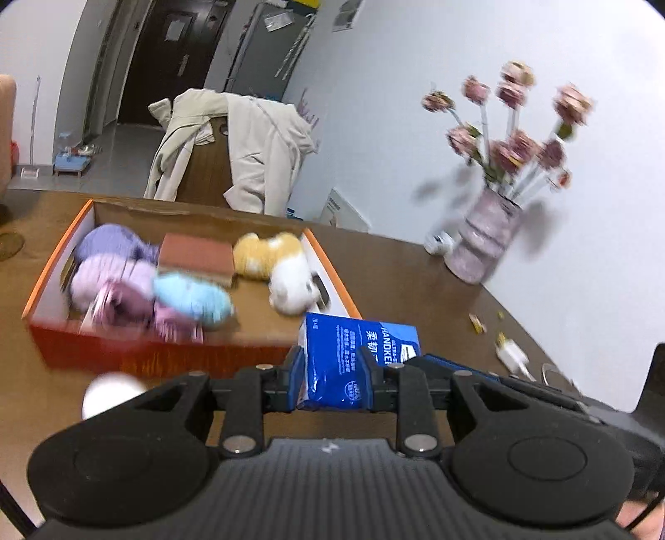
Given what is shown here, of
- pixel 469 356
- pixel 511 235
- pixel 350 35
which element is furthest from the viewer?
pixel 350 35

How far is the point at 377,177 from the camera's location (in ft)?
4.18

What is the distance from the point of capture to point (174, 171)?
2.938 feet

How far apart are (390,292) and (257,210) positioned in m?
0.67

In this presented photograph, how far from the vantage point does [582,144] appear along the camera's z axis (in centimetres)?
52.3

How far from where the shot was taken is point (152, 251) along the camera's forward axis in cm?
34.8

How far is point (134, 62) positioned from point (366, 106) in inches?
151.13

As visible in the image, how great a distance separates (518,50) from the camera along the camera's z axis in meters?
0.64

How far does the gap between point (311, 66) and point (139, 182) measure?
5.480 ft

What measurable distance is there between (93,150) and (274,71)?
1.88 m

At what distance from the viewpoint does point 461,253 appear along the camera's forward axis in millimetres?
748

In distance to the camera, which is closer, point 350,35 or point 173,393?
point 173,393

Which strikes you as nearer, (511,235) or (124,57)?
(511,235)

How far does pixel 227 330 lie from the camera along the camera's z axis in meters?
0.34

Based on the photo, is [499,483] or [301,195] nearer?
[499,483]

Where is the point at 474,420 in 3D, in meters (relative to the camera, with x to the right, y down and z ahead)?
(0.036, 0.037, 0.067)

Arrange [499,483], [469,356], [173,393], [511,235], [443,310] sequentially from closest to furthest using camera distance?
[499,483], [173,393], [469,356], [443,310], [511,235]

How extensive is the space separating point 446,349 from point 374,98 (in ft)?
4.27

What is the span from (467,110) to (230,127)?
0.79 m

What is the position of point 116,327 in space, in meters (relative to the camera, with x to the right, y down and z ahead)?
(-0.175, 0.041, 0.206)

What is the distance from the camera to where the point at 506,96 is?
471mm

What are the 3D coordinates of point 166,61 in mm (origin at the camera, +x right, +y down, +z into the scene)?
(-2260, -2948, 3028)

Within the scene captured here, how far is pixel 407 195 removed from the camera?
110.4 centimetres
